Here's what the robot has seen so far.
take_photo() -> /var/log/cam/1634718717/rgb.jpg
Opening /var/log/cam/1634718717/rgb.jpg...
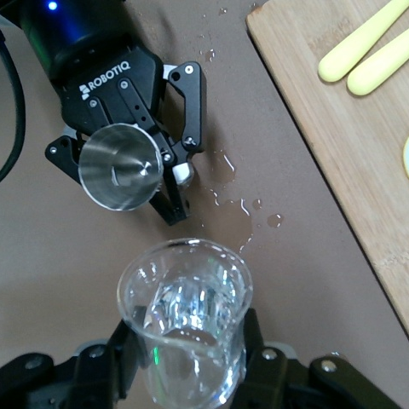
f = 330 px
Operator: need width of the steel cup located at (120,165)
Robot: about 1.7 inches
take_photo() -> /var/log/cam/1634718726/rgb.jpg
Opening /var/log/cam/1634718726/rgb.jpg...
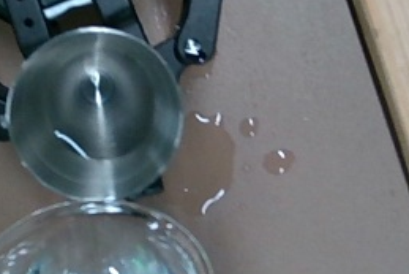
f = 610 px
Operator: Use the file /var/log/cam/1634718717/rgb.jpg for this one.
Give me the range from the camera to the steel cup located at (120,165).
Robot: about 7.0 inches
